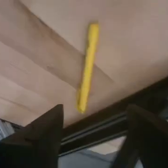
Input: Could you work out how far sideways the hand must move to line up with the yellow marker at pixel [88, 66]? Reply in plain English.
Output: Roughly 0.5 centimetres to the left for the yellow marker at pixel [88, 66].
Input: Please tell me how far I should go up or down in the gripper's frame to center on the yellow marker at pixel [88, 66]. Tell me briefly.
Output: Move 1.8 centimetres up.
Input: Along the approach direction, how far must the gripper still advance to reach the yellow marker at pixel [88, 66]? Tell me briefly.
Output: The yellow marker at pixel [88, 66]: 6.2 centimetres.
